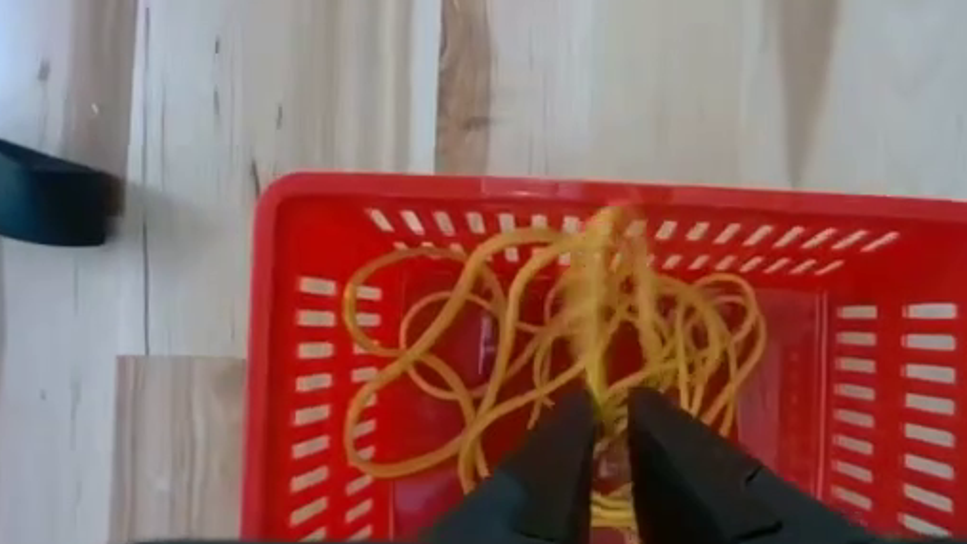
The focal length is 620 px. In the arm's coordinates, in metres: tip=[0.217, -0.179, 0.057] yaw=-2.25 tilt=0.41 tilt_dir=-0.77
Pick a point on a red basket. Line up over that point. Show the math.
Red basket: at (884, 390)
Where the gripper would land: (586, 391)
Offset right in the picture ≈ 0.073 m
Offset up in the picture ≈ 0.001 m
Picture right, in the arm's axes = (cos(yaw), sin(yaw)) = (cos(-2.25), sin(-2.25)) = (-0.628, -0.778)
Picture up, in the arm's axes = (-sin(yaw), cos(yaw)) = (0.778, -0.628)
Move = offset right · picture right + offset up · picture up = 0.073 · (-0.628, -0.778) + 0.001 · (0.778, -0.628) = (-0.045, -0.057) m
New position = tip + move = (0.217, -0.179) + (-0.045, -0.057) = (0.172, -0.236) m
Distance to move = √((-0.045)² + (-0.057)²) = 0.073 m
Lined up before moving (within 0.02 m)? 0.073 ≥ 0.02, so no
